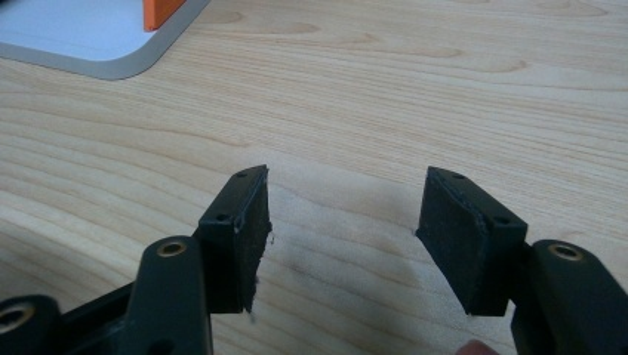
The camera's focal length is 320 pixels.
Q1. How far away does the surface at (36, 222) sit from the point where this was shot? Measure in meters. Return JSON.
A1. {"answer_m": 0.130}

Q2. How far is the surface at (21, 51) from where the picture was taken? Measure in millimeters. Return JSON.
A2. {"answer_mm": 179}

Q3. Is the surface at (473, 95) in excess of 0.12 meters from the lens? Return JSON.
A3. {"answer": true}

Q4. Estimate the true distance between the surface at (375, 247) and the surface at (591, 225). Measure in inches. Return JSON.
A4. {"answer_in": 3.4}

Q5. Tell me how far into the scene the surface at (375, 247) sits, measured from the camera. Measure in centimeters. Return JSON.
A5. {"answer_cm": 12.2}

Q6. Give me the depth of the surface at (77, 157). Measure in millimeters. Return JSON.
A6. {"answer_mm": 148}

